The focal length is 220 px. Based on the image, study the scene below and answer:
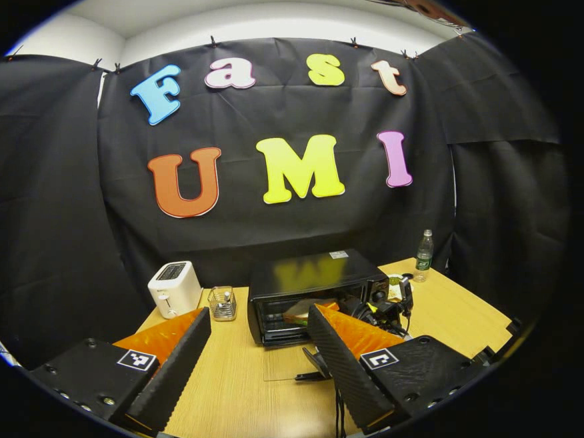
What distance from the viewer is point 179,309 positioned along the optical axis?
0.51m

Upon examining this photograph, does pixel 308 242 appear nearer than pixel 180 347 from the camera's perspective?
No

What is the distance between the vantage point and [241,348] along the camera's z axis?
430mm

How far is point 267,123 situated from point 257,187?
0.972ft

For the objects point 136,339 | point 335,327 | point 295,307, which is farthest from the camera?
point 295,307

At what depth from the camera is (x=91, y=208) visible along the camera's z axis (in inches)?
21.14

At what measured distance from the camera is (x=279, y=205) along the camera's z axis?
0.79 m

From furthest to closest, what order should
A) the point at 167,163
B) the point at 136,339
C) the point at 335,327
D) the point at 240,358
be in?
the point at 167,163, the point at 240,358, the point at 335,327, the point at 136,339

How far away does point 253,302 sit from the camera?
395mm

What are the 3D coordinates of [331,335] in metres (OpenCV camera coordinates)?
(0.025, 0.073, 0.100)

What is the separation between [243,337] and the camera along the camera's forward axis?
1.559 ft

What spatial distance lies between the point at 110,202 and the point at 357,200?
3.385 ft

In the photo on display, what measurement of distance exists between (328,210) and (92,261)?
96.2 centimetres

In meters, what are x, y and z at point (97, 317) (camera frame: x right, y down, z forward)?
(-0.742, 0.454, 0.478)

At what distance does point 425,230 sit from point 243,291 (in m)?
0.90

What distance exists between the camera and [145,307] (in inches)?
29.57

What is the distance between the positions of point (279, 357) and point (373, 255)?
2.129ft

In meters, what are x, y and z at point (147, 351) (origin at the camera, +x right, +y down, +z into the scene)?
(-0.066, 0.075, 0.065)

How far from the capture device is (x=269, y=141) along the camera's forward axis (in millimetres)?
763

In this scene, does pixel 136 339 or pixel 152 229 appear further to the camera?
pixel 152 229

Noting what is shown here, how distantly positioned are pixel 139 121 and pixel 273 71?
2.031ft

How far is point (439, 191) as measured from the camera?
0.90 metres

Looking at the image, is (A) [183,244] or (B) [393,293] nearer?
(B) [393,293]
